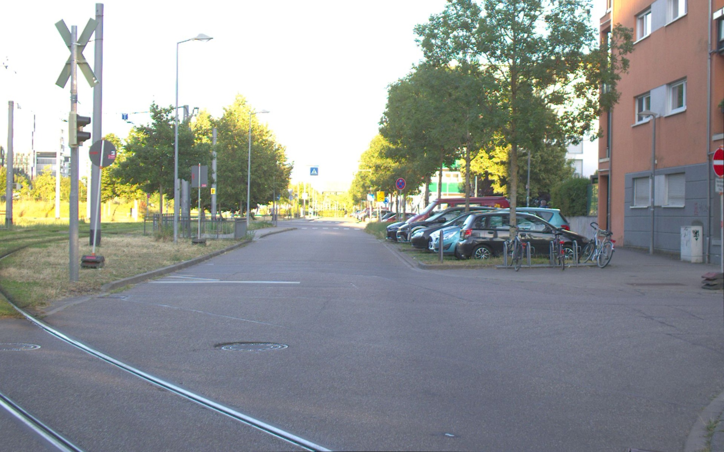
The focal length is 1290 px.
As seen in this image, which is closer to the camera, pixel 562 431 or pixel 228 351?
pixel 562 431

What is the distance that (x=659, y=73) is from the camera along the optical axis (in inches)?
1683

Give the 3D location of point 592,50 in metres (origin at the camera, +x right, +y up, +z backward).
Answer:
(5.85, 4.29, -32.51)

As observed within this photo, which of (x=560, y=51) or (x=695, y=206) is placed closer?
(x=560, y=51)

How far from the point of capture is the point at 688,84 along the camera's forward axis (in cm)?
3980

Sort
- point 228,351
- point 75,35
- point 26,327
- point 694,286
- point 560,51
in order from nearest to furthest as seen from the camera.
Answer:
point 228,351
point 26,327
point 75,35
point 694,286
point 560,51

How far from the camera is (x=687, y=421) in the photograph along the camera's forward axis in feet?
31.9

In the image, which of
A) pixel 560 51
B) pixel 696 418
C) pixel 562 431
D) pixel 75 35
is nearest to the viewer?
pixel 562 431

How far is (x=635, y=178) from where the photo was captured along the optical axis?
45988 mm

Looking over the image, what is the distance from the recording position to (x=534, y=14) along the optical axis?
3664 centimetres

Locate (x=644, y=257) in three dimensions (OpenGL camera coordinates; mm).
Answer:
(8313, -1055, -37747)

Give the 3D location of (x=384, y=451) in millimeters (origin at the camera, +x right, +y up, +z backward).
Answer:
(159, -1446, -8185)

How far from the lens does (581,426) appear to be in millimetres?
9284

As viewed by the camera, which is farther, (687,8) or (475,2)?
(687,8)

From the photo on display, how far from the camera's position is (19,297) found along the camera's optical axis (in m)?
18.6

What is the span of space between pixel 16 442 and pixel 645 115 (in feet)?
127

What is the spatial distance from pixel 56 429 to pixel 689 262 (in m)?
28.8

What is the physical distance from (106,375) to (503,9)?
925 inches

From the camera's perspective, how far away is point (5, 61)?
40.0 metres

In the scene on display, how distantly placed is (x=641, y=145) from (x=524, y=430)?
123 ft

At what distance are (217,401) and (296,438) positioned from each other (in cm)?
174

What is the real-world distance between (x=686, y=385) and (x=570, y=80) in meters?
22.2

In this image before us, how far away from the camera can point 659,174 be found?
140 feet
